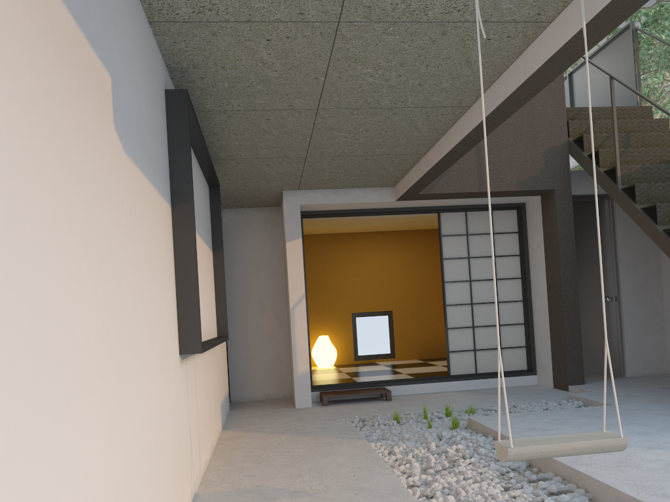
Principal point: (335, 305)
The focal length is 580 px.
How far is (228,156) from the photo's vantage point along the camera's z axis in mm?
4486

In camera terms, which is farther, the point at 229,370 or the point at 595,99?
the point at 595,99

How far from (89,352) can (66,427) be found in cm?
23

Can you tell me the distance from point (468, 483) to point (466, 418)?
1700 mm

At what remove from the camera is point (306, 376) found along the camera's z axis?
228 inches

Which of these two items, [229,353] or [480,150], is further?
[229,353]

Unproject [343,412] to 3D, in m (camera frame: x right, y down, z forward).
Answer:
(0.08, 0.99, 5.37)

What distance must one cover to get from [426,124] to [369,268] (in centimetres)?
514

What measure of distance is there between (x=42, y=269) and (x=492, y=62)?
2680 mm

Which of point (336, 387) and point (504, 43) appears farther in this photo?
point (336, 387)

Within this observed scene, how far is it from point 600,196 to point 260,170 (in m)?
3.74

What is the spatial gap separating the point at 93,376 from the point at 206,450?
2.36 metres

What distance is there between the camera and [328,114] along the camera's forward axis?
12.1 ft

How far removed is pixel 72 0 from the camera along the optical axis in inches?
55.2

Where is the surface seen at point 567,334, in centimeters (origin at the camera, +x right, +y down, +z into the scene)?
(233, 29, 579)

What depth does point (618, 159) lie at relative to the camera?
16.6 feet

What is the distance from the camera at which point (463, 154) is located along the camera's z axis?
4.30 meters

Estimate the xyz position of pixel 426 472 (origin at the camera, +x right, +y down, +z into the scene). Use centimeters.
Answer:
(53, 97, 334)

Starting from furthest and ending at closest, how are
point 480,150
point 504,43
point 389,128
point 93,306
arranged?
point 480,150 → point 389,128 → point 504,43 → point 93,306

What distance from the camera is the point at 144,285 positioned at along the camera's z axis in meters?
2.06

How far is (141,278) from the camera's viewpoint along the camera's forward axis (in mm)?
2001

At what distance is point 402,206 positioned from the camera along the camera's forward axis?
6280 millimetres

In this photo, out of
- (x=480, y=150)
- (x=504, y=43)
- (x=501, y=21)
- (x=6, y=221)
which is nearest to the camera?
(x=6, y=221)
